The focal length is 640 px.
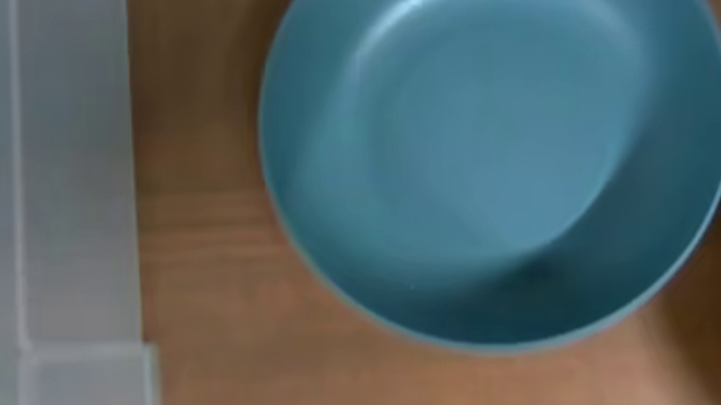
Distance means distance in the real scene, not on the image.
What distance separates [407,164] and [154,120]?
138 millimetres

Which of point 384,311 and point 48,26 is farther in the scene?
point 48,26

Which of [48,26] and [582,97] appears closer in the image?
[582,97]

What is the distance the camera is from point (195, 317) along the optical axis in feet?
1.09

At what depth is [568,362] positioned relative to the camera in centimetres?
28.8

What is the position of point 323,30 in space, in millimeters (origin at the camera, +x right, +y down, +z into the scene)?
(-16, -80, 306)

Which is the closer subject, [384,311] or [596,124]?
[384,311]

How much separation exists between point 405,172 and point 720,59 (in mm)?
150

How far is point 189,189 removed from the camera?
13.54 inches

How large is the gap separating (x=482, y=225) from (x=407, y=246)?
1.49 inches

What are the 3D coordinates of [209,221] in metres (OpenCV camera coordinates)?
(-0.076, 0.010, 0.339)

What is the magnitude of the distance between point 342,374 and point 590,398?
119mm

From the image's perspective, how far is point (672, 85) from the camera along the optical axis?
275 millimetres

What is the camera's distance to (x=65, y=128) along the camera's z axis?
1.195 feet

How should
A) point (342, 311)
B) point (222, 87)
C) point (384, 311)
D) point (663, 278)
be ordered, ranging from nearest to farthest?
1. point (663, 278)
2. point (384, 311)
3. point (342, 311)
4. point (222, 87)

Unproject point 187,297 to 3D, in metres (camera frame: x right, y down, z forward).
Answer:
(-0.086, 0.048, 0.336)

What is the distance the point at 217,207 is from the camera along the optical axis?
1.112 ft

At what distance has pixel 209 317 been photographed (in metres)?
0.33

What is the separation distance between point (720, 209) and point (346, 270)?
17.8 cm

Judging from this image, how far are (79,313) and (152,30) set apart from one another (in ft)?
0.50

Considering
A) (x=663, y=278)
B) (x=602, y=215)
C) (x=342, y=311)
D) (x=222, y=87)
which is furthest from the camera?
(x=222, y=87)

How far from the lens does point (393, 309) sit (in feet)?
0.91

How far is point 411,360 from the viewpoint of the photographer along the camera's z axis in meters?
0.31
